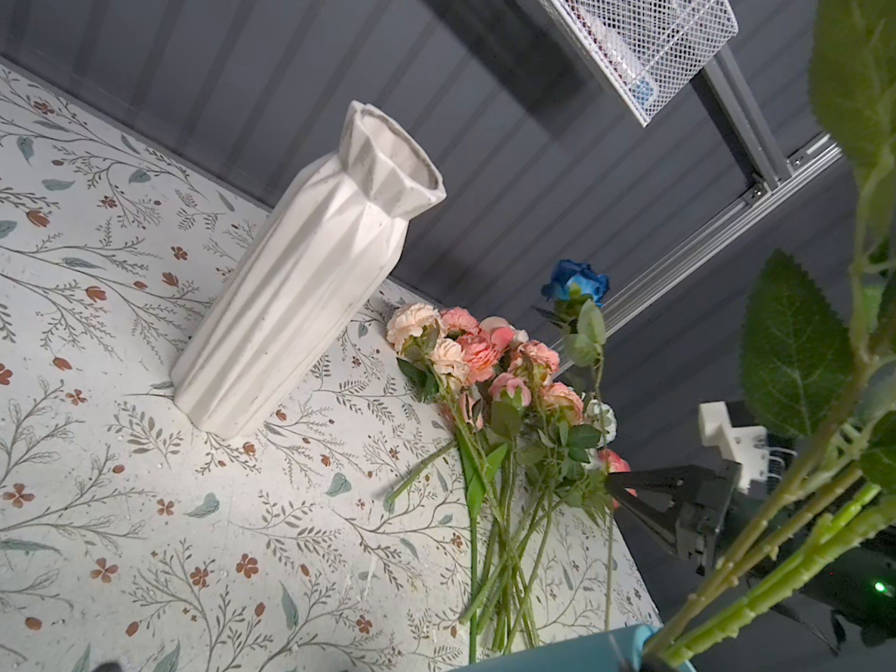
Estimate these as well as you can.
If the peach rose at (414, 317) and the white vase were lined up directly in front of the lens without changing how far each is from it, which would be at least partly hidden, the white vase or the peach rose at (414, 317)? the peach rose
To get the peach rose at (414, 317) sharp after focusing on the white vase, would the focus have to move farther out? yes
